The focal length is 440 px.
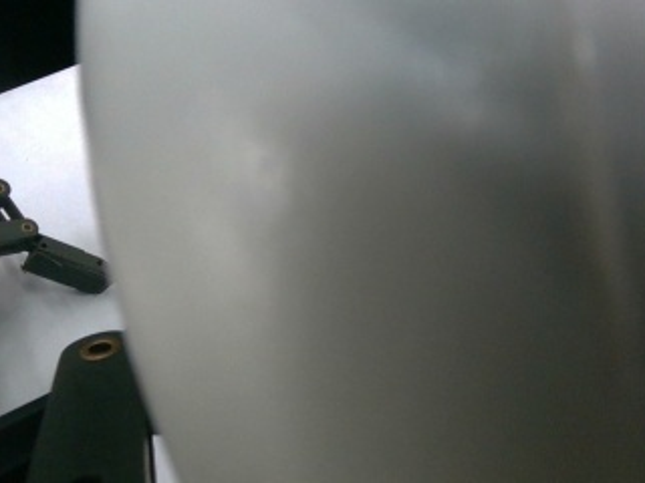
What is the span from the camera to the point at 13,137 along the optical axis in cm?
28.6

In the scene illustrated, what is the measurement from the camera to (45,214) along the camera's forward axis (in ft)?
0.828

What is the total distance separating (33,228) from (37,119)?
0.147 m

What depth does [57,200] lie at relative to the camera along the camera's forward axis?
25.9 cm

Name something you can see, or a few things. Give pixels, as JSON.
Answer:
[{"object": "bottle", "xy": [424, 242]}]

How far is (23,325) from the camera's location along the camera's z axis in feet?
0.701

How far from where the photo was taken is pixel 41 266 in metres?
0.202

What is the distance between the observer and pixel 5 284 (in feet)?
0.739

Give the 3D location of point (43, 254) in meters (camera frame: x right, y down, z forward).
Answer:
(-0.132, 0.006, 0.197)

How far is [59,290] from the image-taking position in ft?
0.740

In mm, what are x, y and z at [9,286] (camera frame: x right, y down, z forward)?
(-170, 25, 225)

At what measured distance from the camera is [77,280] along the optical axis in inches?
8.40
